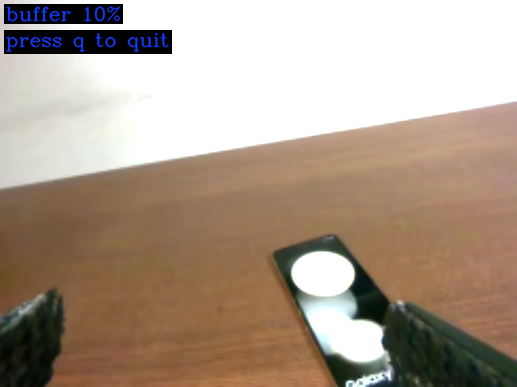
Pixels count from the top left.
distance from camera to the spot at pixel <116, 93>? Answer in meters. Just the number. 0.560
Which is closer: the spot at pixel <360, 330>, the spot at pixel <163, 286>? spot at pixel <360, 330>
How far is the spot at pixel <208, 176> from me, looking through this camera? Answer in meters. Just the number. 0.550
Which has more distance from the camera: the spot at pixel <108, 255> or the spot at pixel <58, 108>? spot at pixel <58, 108>
